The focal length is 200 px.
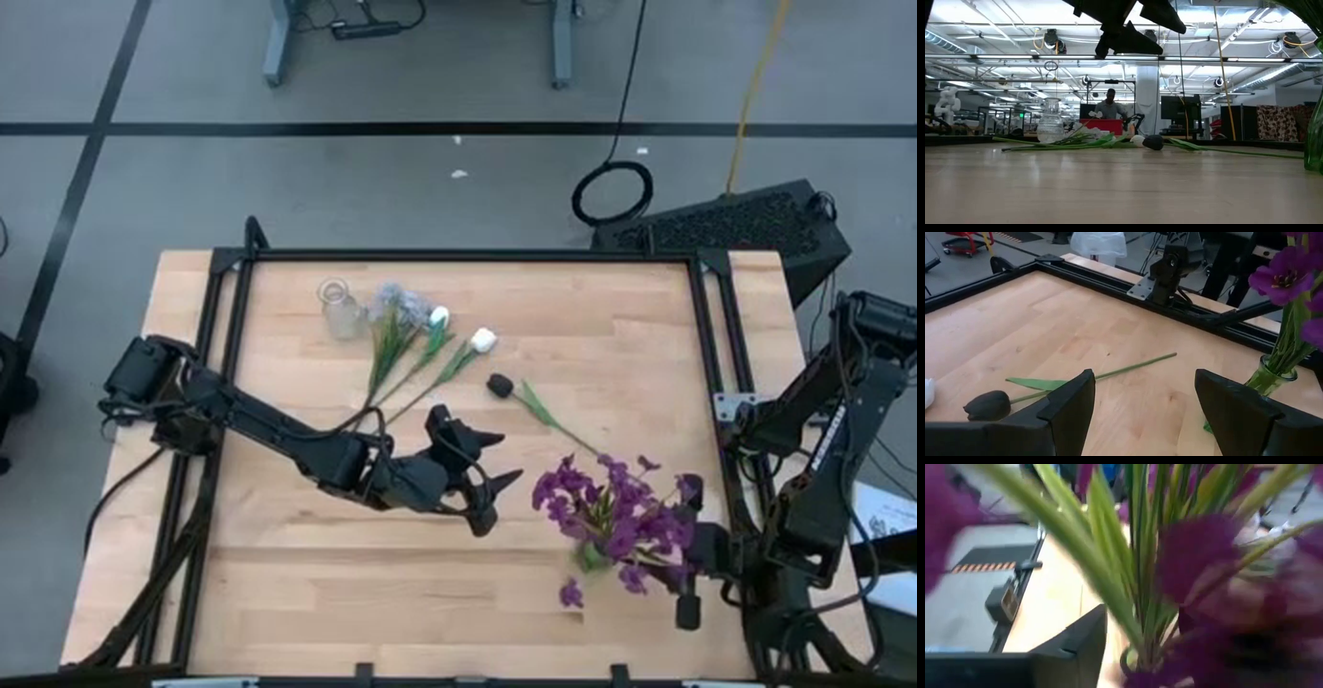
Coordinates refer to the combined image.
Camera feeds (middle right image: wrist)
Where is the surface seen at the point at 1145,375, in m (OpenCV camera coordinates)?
(0.033, 0.050, 0.341)

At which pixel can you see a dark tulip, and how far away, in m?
[987, 404], 0.228 m

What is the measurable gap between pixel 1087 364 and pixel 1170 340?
184 mm

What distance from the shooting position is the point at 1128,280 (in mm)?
591

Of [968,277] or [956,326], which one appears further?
[968,277]

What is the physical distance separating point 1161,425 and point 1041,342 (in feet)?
0.810

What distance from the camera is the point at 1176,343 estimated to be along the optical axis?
0.419m

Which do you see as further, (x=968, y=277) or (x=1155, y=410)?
(x=968, y=277)

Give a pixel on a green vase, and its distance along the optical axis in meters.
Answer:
(1269,378), 0.194 meters

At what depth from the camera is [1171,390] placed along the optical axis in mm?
325

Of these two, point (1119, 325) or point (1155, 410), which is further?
point (1119, 325)

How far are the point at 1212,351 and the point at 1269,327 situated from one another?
0.217 meters

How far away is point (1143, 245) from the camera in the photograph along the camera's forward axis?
3.699 metres

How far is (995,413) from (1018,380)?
0.183 feet

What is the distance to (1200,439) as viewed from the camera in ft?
0.884

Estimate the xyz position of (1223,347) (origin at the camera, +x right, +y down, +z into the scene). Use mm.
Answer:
(211, 5, 431)

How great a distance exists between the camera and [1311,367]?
0.419 meters

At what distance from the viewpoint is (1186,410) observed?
0.301 meters

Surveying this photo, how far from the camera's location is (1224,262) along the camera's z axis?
2.585ft
